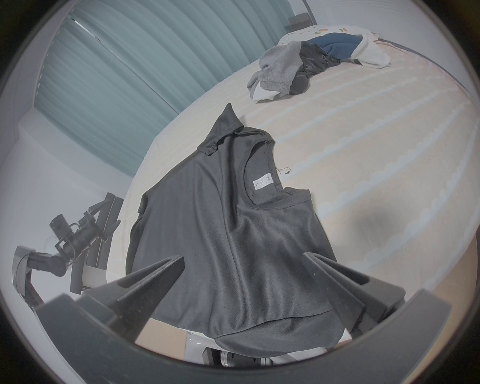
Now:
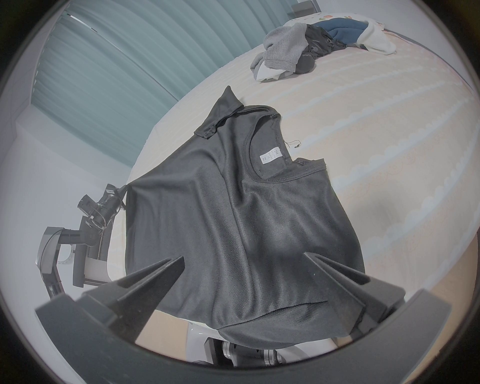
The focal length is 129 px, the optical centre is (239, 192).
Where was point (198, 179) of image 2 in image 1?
[198, 198]
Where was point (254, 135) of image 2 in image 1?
[249, 159]
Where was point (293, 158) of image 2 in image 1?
[283, 185]
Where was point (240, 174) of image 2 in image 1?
[235, 198]
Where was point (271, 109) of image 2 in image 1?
[266, 134]
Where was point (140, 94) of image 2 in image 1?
[142, 105]
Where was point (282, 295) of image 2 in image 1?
[270, 310]
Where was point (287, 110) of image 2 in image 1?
[280, 135]
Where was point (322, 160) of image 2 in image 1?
[307, 190]
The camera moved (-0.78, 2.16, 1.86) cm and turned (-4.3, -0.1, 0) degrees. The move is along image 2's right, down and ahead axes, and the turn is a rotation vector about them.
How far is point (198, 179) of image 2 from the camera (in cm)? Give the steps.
In image 1: (198, 198)
Lens distortion: small
Corrected for the turn = (198, 198) rotated by (4.3, 0.1, 0) degrees = (198, 188)
Shift in y = 188 - 179 = 9 px, too small to triangulate
Depth ≈ 25.2 cm
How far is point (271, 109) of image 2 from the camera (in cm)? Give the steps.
In image 1: (266, 134)
Lens distortion: too large to triangulate
Depth ≈ 21.3 cm
